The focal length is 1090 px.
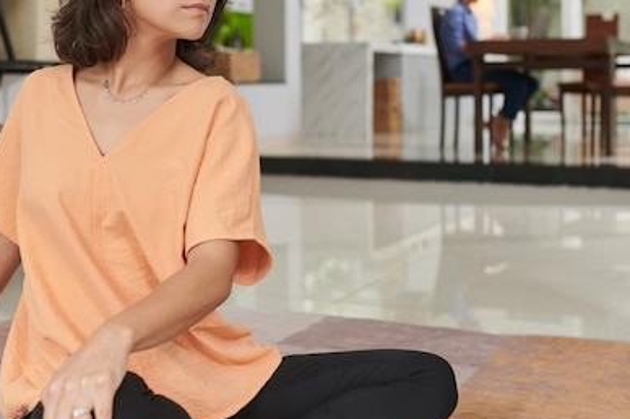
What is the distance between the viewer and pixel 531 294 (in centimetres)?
308

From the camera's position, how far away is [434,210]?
5014 millimetres

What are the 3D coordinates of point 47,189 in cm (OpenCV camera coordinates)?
(-33, -3, 134)

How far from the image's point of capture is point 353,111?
9125 mm

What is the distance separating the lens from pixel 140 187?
1324 mm

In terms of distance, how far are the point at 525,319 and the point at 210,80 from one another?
5.22 ft

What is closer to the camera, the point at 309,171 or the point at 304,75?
the point at 309,171

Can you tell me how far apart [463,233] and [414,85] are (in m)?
6.41

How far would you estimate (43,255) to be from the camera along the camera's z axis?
1.39 meters

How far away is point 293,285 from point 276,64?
18.7 feet

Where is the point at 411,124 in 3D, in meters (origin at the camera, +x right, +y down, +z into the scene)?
(0.92, -0.81, 10.44)

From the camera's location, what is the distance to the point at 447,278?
3309 millimetres

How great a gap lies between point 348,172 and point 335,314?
382cm

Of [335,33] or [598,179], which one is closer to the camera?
[598,179]

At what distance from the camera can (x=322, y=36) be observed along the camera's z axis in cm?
1347

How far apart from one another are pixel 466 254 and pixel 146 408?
266 cm

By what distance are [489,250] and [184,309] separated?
9.00ft

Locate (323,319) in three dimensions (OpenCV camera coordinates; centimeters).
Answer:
(2, 27, 270)

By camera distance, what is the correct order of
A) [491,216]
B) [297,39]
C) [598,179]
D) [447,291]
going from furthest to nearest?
1. [297,39]
2. [598,179]
3. [491,216]
4. [447,291]

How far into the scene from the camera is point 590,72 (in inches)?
317

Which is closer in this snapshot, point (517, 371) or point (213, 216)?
point (213, 216)

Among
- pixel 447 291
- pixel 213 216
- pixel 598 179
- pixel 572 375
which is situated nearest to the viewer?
pixel 213 216

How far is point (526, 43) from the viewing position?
266 inches
